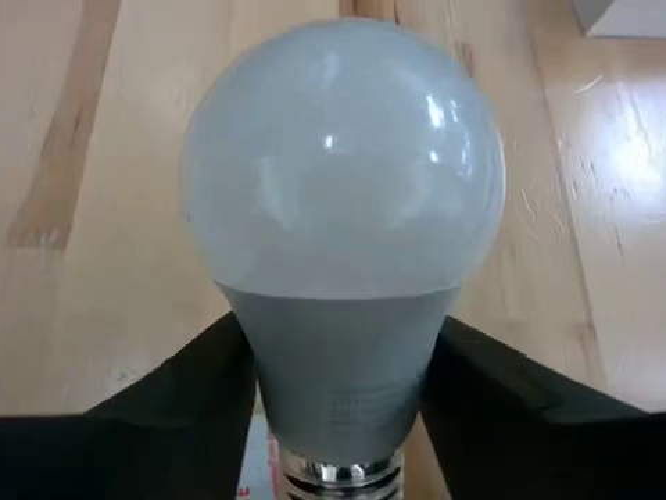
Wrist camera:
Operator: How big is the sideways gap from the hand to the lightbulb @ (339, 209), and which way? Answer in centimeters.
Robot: 0.5 cm to the left
